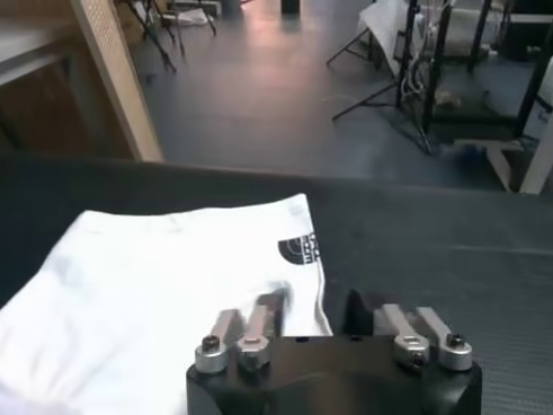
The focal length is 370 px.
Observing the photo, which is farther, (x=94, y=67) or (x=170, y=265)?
(x=94, y=67)

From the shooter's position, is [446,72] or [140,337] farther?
[446,72]

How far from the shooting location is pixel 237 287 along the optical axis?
23.5 cm

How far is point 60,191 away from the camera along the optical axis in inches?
13.14

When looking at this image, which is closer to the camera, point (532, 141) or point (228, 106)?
point (532, 141)

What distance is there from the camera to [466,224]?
0.263 metres

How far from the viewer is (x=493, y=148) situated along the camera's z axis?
1755 mm

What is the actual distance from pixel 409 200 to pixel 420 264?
69 millimetres

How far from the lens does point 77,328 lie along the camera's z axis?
0.219 m

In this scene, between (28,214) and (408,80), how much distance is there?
1.985 m

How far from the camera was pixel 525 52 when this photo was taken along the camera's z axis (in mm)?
2928

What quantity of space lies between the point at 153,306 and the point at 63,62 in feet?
2.993

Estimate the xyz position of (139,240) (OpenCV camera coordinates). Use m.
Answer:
(-0.099, 0.024, 0.274)

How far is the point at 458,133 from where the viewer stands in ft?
6.289

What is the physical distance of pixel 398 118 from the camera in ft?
7.004

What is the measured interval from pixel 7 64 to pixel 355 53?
9.367ft

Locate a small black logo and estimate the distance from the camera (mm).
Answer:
(300, 248), 257 mm

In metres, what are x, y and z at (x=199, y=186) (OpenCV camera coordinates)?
(-0.065, -0.018, 0.323)
